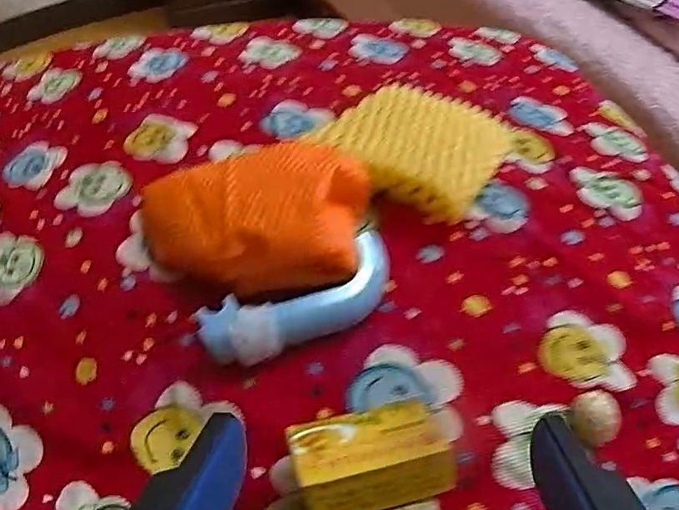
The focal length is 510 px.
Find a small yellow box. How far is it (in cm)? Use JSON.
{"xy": [383, 458], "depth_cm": 12.6}
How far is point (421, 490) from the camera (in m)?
0.128
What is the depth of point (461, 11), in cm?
86.5
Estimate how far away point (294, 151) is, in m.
0.185
